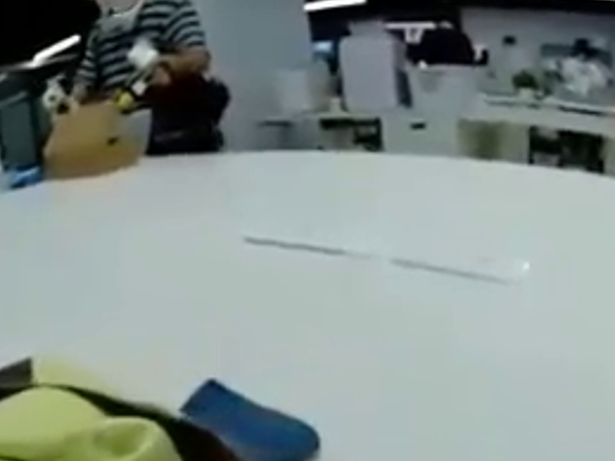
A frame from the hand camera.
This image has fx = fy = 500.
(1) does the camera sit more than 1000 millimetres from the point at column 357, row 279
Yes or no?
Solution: no
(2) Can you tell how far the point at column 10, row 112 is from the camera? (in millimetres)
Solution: 4553
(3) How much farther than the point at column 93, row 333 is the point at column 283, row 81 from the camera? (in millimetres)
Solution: 2460
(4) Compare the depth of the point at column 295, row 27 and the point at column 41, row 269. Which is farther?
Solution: point at column 295, row 27
